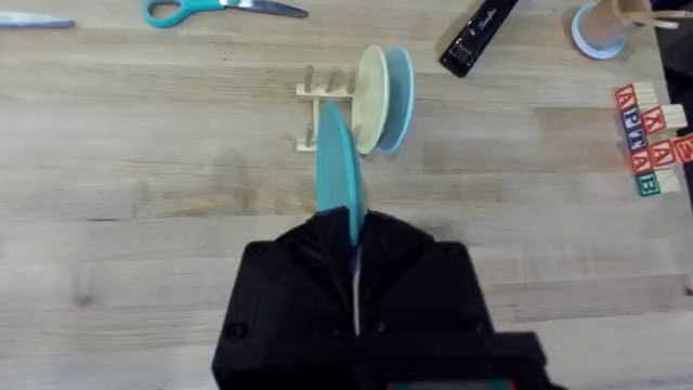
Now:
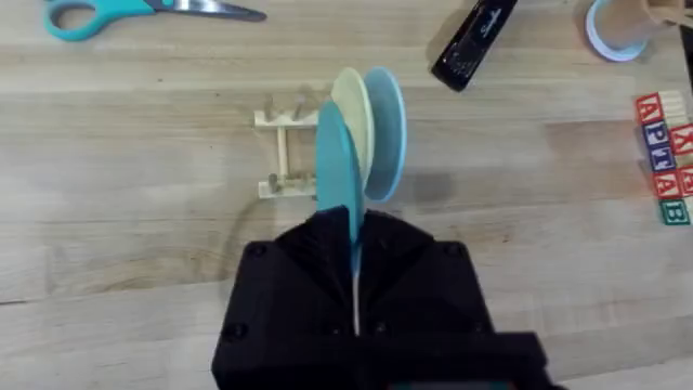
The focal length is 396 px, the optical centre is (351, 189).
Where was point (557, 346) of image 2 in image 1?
[543, 291]
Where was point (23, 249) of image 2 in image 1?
[116, 180]
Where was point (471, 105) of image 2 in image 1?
[471, 89]
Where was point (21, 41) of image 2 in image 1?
[124, 27]
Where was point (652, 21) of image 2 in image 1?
[623, 22]
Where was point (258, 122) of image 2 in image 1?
[299, 93]
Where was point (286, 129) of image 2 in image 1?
[320, 99]
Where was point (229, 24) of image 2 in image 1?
[279, 19]
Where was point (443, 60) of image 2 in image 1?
[449, 51]
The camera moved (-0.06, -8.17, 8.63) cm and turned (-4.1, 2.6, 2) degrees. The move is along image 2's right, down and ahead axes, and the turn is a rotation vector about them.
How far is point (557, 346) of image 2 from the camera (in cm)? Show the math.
Match in image 1: (543, 291)
Lens distortion: small
Without the rotation = (543, 291) rotated by (4.1, -2.6, -2) degrees = (521, 253)
Parallax in y = 253 - 346 = -93 px
Pixels from centre = 253 - 189 = 64 px
Depth = (focal length · move down - pixels from centre · move ahead) / parallax = (396 · (-8.17) - 64 · 8.63) / (-93) = (-3235.32 - 552.32) / (-93) = -3787.64 / (-93) = 40.7 cm
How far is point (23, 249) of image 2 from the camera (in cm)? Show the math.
Match in image 1: (116, 180)
Lens distortion: small
Without the rotation = (116, 180) rotated by (4.1, -2.6, -2) degrees = (89, 160)
Parallax in y = 160 - 249 = -89 px
Pixels from centre = 160 - 189 = -29 px
Depth = (focal length · move down - pixels from centre · move ahead) / parallax = (396 · (-8.17) - (-29) · 8.63) / (-89) = (-3235.32 - (-250.27)) / (-89) = -2985.05 / (-89) = 33.5 cm
